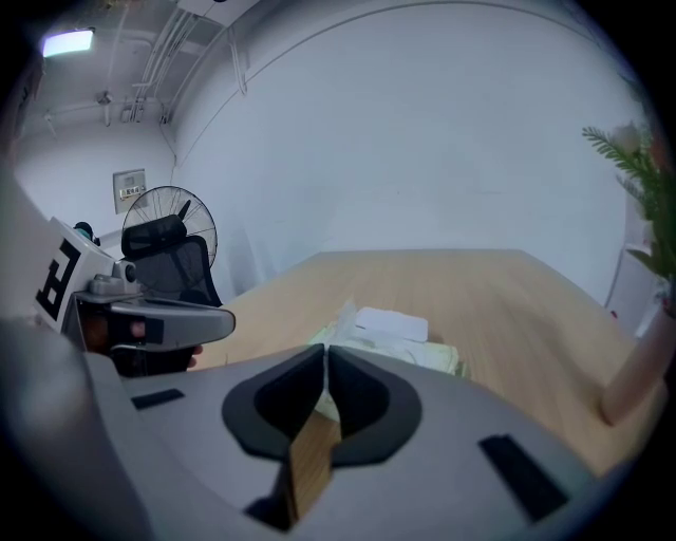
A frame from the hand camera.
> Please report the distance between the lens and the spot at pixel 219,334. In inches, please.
4.9 inches
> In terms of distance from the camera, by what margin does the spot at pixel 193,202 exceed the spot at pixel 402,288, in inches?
18.5 inches
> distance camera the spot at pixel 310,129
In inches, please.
26.0 inches
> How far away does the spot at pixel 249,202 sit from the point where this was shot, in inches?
40.5 inches
